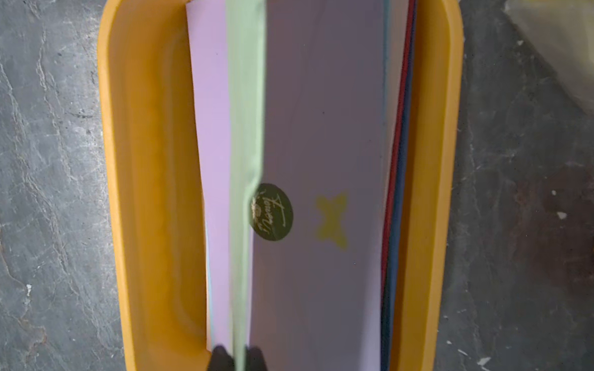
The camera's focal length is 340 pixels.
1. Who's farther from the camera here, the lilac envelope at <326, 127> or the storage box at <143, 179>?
The storage box is further away.
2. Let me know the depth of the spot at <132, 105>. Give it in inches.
6.5 inches, roughly.
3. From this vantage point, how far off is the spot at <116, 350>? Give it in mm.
Around 245 millimetres.
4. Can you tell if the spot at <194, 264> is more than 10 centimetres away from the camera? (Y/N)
Y
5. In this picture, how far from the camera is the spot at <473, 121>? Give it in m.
Maybe 0.237 metres.
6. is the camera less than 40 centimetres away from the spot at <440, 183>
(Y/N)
Y
